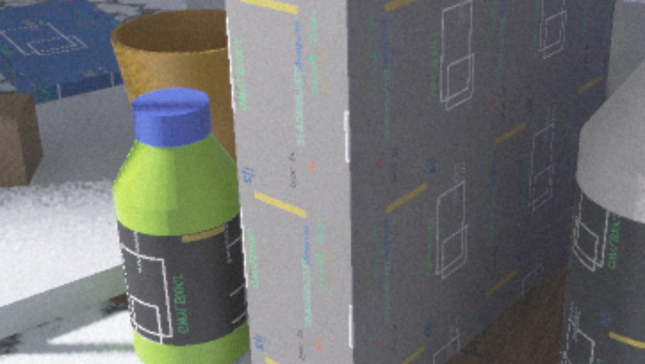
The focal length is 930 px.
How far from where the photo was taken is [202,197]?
0.367 meters

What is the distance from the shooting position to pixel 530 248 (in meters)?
0.433

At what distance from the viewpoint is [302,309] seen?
1.144 ft

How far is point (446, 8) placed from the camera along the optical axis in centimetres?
32.3

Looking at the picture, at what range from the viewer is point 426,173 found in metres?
0.343
